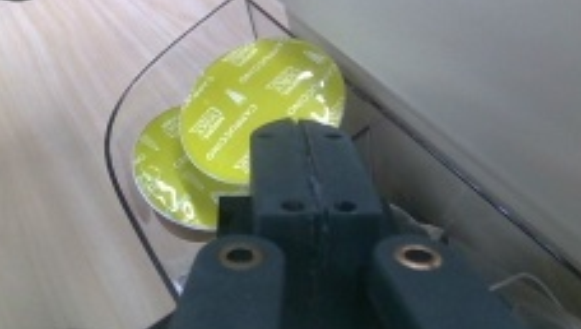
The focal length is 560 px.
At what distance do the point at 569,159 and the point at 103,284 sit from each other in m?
0.225

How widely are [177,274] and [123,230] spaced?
0.043 meters

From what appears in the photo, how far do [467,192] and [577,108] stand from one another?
4.6 centimetres

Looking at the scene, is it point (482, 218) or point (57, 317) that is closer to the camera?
point (482, 218)

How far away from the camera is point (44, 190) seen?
0.313 m

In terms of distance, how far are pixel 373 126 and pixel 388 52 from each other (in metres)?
0.032

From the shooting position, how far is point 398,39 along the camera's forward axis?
0.138 meters

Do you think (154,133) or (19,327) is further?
(19,327)

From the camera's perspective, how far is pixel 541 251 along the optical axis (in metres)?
0.119

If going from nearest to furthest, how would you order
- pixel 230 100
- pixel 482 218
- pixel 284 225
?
pixel 284 225 < pixel 482 218 < pixel 230 100

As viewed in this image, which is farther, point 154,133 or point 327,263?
point 154,133

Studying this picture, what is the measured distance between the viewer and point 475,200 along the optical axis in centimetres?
14.7

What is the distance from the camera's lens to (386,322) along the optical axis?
0.232 feet

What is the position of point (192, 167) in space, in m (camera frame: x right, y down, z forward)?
(-0.034, 0.001, 0.188)

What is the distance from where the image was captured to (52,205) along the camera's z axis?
30.5 cm

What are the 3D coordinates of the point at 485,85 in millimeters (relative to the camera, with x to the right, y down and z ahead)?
(42, -17, 122)

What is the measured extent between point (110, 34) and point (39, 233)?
16.2cm

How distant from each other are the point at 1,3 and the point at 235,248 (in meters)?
0.452

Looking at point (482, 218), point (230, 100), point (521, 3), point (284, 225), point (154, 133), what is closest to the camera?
point (284, 225)

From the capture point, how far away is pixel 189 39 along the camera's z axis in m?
0.371

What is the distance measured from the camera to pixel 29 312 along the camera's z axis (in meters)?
0.268

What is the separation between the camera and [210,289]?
0.066 meters

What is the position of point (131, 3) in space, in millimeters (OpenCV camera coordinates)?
(-121, -122, 406)
